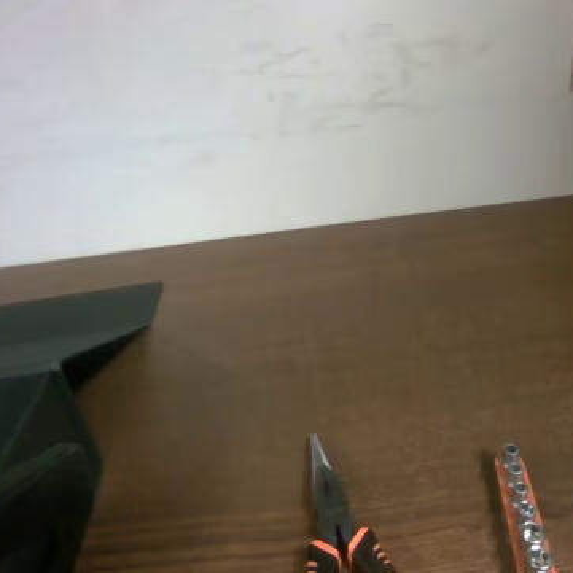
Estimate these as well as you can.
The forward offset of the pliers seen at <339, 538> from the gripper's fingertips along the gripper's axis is 117 mm.
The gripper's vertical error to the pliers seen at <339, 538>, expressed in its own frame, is 161 mm down.
